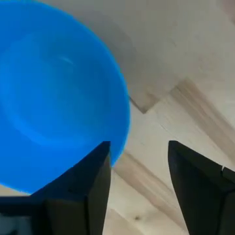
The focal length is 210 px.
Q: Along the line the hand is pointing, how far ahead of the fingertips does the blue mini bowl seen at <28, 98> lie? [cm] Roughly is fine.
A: 7 centimeters
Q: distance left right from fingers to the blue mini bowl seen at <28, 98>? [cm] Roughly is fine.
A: 9 centimeters to the left
